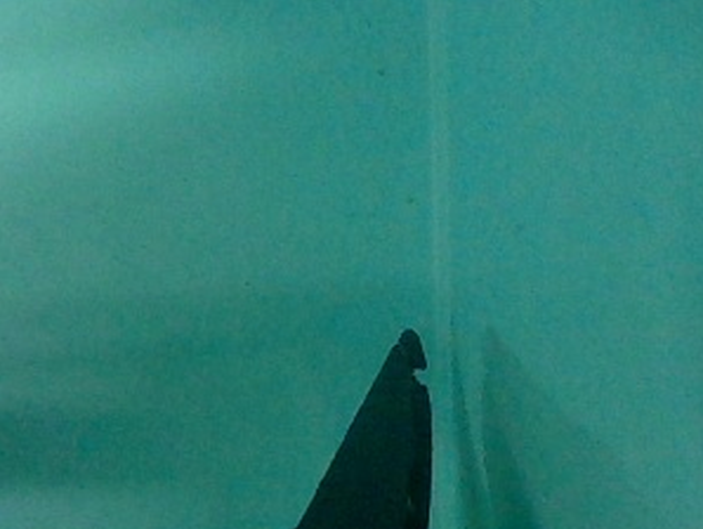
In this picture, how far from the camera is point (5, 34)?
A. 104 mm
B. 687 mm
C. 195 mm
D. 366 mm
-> A
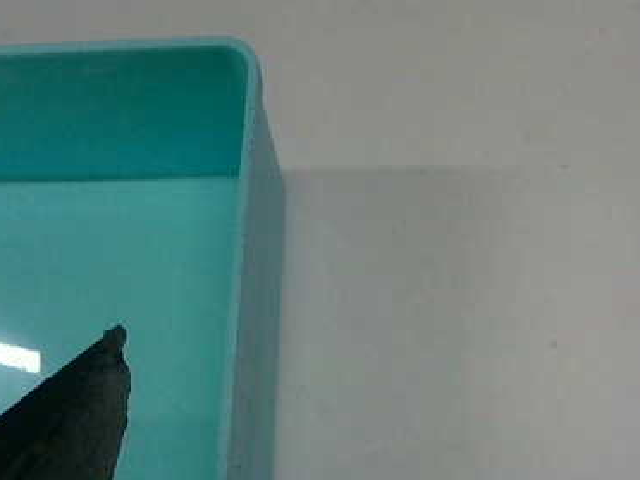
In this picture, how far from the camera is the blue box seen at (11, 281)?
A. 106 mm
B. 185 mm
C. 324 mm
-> C
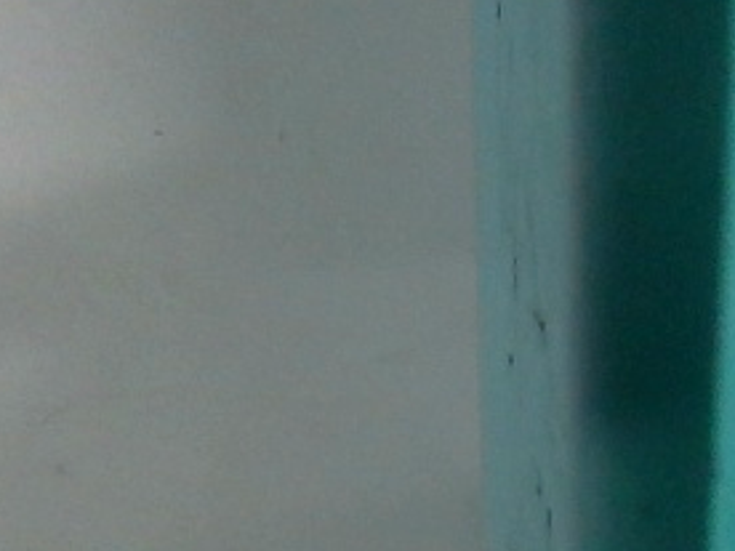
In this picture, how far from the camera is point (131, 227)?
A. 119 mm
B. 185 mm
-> B
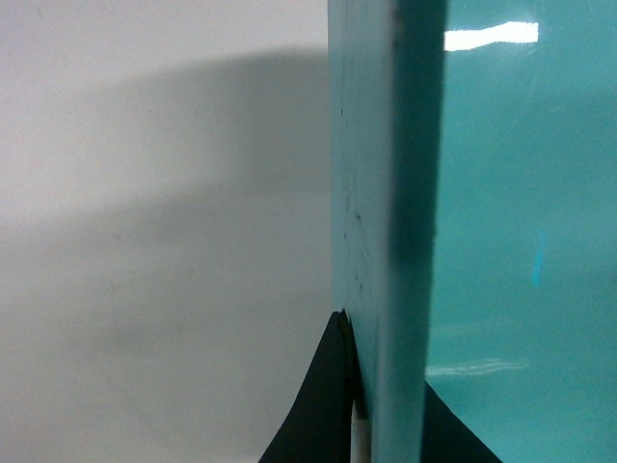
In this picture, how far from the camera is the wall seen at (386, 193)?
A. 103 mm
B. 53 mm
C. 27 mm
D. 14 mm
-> B
